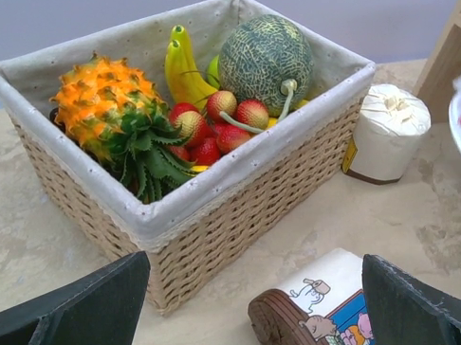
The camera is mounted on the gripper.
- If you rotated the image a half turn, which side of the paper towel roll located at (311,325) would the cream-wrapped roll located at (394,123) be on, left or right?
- Left
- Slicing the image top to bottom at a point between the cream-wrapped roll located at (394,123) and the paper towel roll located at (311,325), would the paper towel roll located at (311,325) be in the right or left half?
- Left
